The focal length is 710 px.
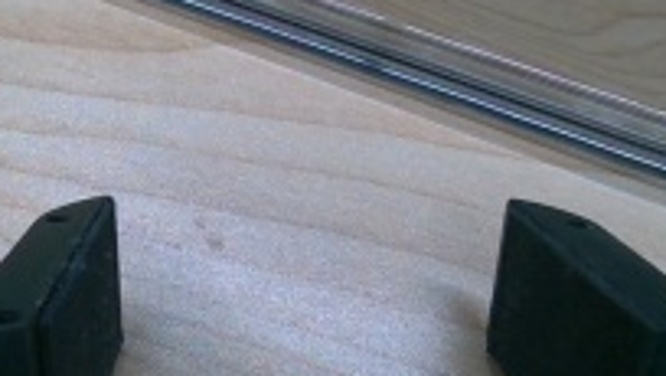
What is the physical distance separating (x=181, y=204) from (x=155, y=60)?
32 millimetres

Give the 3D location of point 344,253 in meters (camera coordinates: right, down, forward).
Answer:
(0.002, 0.010, 0.114)

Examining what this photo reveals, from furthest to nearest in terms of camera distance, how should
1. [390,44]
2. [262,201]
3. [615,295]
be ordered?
1. [390,44]
2. [262,201]
3. [615,295]

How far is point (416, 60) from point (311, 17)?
2.2 centimetres

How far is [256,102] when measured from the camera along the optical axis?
12.8cm

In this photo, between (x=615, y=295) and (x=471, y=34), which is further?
(x=471, y=34)

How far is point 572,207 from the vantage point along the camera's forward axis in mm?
122

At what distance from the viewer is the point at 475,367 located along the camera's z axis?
10.6 centimetres

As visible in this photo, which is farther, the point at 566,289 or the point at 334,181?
the point at 334,181

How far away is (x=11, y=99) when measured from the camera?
0.12m

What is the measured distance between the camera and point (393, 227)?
117mm

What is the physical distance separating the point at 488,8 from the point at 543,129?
30 millimetres

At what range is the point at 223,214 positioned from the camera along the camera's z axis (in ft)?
0.38

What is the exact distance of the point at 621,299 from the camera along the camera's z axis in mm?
71

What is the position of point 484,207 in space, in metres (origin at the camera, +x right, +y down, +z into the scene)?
(0.025, 0.003, 0.121)

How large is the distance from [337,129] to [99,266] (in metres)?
0.06

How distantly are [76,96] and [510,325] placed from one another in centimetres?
8.3

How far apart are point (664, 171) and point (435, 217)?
0.04 metres

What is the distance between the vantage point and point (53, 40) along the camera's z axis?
0.432 feet

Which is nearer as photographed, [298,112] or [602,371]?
[602,371]

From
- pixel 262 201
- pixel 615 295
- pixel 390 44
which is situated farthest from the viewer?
pixel 390 44

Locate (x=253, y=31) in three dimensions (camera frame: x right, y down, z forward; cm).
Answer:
(-1.6, -3.0, 13.7)

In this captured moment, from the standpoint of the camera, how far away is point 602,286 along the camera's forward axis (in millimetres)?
74
